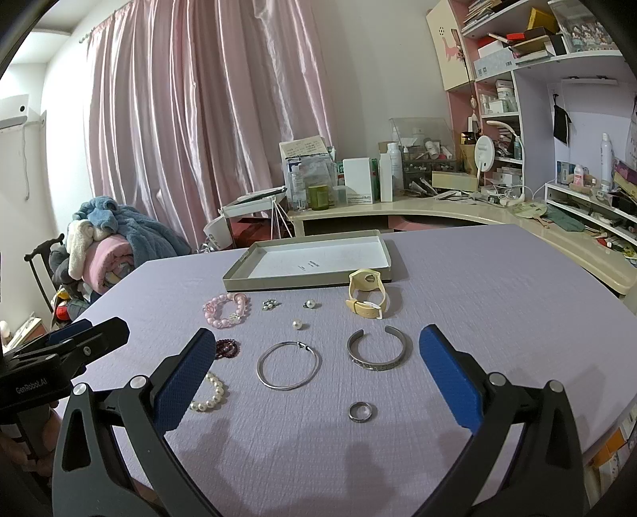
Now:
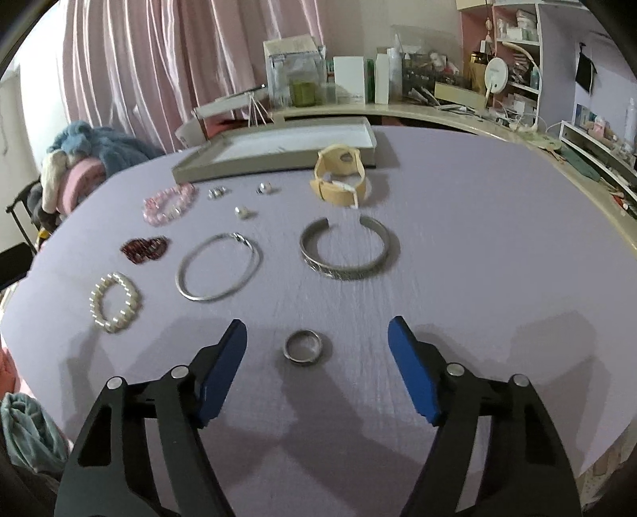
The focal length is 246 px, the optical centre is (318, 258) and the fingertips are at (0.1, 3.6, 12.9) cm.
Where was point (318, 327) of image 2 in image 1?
[367, 400]
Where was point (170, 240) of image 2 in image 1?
[238, 343]
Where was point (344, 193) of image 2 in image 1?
[372, 310]
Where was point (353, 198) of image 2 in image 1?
[378, 312]
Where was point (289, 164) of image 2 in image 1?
[324, 282]
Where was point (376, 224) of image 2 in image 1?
[396, 331]
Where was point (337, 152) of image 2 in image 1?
[363, 275]
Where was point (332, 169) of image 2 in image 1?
[359, 287]
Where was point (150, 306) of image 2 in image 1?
[236, 392]
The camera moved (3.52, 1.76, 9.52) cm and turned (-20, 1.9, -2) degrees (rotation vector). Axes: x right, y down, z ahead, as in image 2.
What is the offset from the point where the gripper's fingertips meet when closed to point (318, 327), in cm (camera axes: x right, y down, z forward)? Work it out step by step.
Match in image 1: (367, 400)
Lens distortion: too large to triangulate
Depth ~ 13.8 cm
Right of the camera = (x - centre x) * depth / focal length = (318 - 318) * 13.8 / 246 = 0.0 cm
Down from the camera = (y - centre y) * depth / focal length = (327 - 258) * 13.8 / 246 = 3.9 cm
Offset = (right, down, depth) - fingertips = (0.0, 3.9, 13.8) - (0.1, 3.6, 12.9) = (-0.1, 0.3, 0.9) cm
Between the fingers? maybe
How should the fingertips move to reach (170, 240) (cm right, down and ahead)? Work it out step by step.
Match in image 1: (238, 343)
Lens distortion: too large to triangulate
Depth ~ 21.8 cm
Right of the camera ~ -15.1 cm
Down from the camera ~ -1.8 cm
Offset = (right, down, depth) - fingertips = (-15.1, -1.8, 21.8) - (0.1, 3.6, 12.9) = (-15.2, -5.4, 8.9) cm
Between the fingers? no
